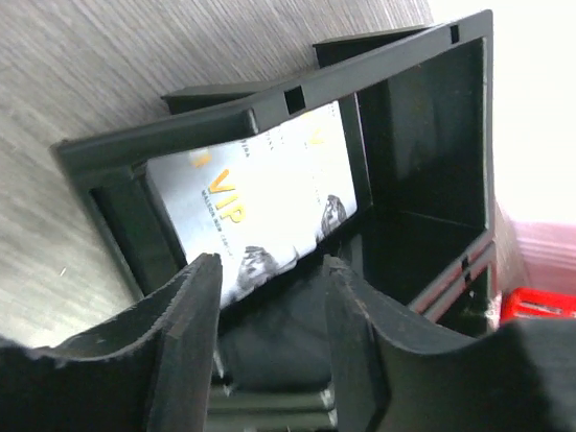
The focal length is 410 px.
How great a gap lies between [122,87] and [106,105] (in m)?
0.010

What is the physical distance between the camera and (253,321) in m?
0.195

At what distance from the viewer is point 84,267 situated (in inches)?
6.47

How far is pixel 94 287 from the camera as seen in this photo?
0.552ft

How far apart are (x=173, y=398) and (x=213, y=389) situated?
0.288ft

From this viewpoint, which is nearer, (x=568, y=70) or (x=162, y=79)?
(x=162, y=79)

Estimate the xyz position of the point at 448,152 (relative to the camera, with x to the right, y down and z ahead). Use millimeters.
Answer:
(84, -33, 215)

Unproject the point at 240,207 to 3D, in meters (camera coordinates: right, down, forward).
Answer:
(-0.022, -0.004, 0.190)

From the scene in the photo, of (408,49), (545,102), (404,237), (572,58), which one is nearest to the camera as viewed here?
(408,49)

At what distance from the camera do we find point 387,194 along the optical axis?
251 millimetres

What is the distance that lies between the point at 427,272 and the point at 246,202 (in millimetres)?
95

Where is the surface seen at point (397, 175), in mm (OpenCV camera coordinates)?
(64, -23, 239)

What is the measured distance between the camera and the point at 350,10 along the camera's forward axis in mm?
234

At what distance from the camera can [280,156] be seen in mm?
200

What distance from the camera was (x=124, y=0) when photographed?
0.155 m

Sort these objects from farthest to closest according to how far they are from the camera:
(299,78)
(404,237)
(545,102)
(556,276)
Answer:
(556,276), (545,102), (404,237), (299,78)

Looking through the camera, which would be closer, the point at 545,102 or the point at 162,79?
the point at 162,79

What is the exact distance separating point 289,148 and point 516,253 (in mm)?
378

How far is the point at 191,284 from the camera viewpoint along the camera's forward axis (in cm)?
11.1

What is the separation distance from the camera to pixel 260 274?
0.687ft

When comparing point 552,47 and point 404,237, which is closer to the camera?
point 404,237

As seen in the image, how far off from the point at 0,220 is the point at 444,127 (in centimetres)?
19.9

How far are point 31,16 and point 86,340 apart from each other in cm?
12.2
